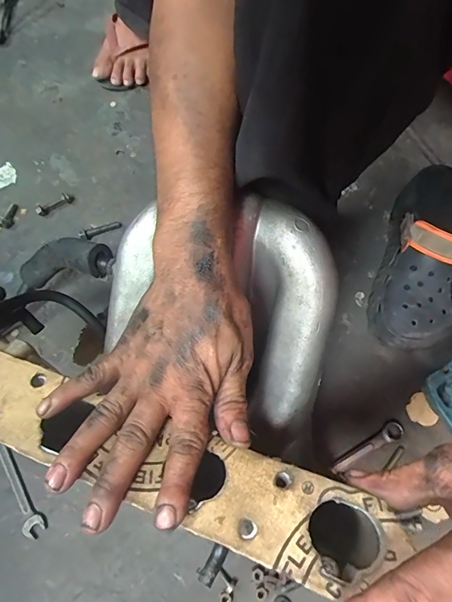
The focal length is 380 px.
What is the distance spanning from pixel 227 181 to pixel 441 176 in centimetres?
36.0

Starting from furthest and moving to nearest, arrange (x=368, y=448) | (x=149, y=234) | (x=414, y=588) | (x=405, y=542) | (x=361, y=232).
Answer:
(x=361, y=232) → (x=368, y=448) → (x=149, y=234) → (x=405, y=542) → (x=414, y=588)

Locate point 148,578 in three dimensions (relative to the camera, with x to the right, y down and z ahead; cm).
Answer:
(-8.6, 30.6, 42.1)

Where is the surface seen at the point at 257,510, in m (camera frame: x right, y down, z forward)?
(0.019, 0.122, 0.223)

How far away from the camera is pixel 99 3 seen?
2.479 ft

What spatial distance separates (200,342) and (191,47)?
0.208 meters

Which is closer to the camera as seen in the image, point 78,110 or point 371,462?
point 371,462

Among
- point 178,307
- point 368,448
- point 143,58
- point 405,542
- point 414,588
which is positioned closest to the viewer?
point 414,588

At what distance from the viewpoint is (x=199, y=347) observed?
0.253 metres

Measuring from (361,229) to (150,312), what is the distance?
42.6cm

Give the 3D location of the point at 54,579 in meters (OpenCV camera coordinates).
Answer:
(-0.190, 0.308, 0.422)

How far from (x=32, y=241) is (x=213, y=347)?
436 millimetres

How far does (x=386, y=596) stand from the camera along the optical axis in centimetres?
17.1

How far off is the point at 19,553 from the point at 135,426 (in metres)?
0.333

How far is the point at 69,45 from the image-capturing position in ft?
2.276

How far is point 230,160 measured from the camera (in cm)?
28.3

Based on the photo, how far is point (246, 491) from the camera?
0.229 m

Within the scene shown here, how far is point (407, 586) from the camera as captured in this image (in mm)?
166

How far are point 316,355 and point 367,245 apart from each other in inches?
12.71

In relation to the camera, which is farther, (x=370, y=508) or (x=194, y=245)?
(x=194, y=245)

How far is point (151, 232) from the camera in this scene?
34.9 cm

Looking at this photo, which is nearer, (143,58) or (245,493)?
(245,493)

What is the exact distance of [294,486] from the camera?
230 mm
